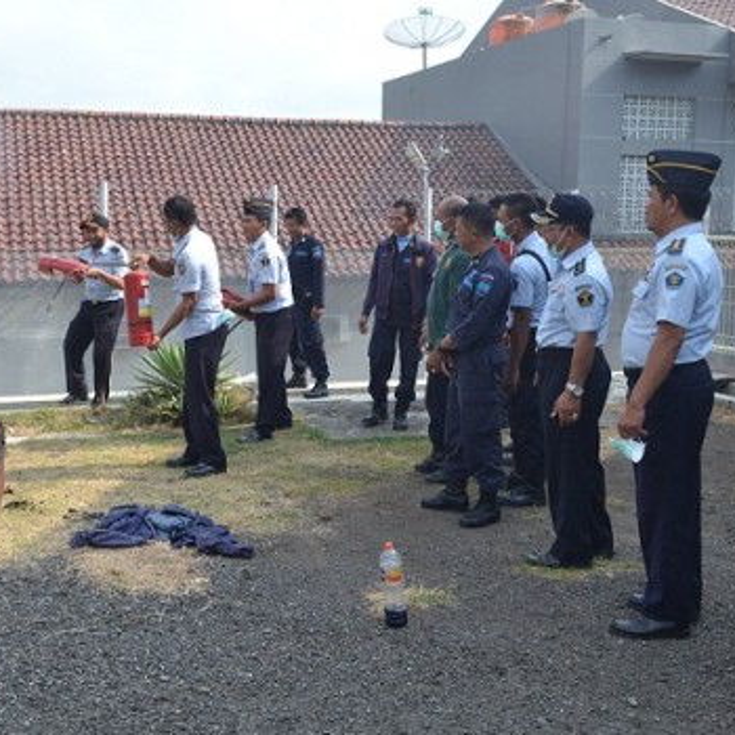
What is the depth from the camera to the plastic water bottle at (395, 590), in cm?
444.1
